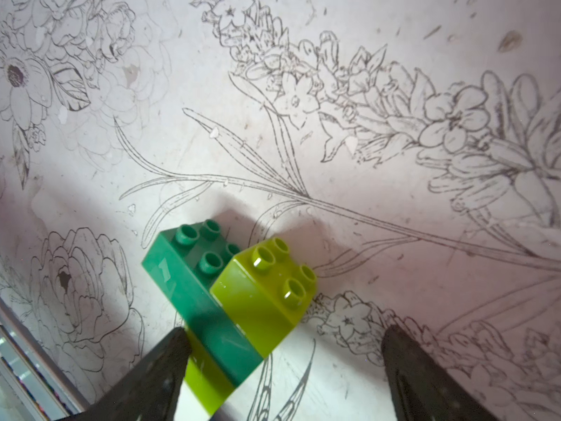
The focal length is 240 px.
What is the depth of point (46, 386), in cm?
20.2
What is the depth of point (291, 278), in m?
0.09
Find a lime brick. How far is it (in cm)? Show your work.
Pixel: (264, 290)
Edge pixels: (233, 258), (297, 323)
Apparent size = sqrt((297 - 233)^2 + (323 - 258)^2) = 91 px
True size ≈ 3.1 cm
Distance from the camera = focal length * true size / apparent size = 240 * 3.1 / 91 = 8.2 cm
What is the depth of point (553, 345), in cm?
8.1
